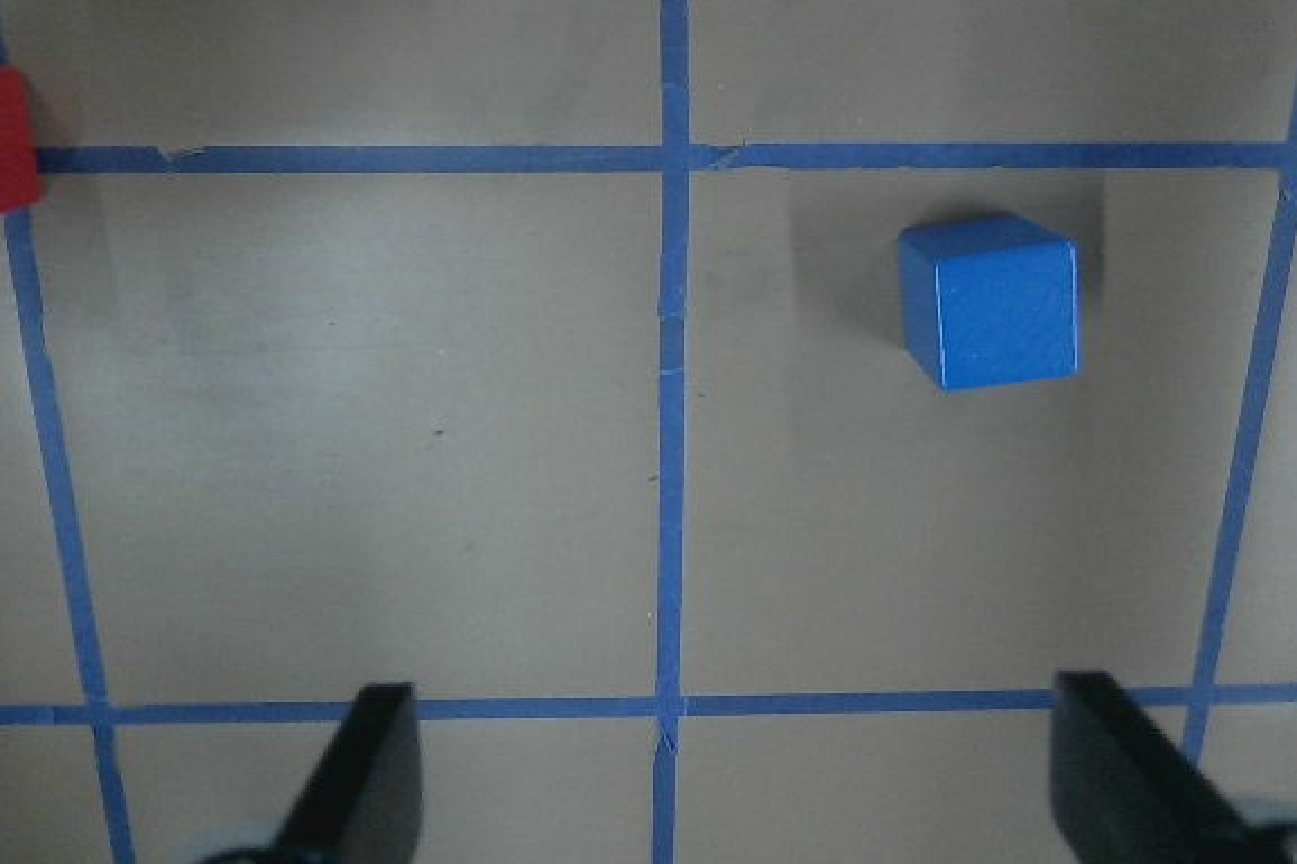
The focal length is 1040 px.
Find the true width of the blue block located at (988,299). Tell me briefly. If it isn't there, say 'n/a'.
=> The blue block located at (988,299) is approximately 6.7cm in width.
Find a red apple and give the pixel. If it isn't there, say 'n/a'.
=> n/a
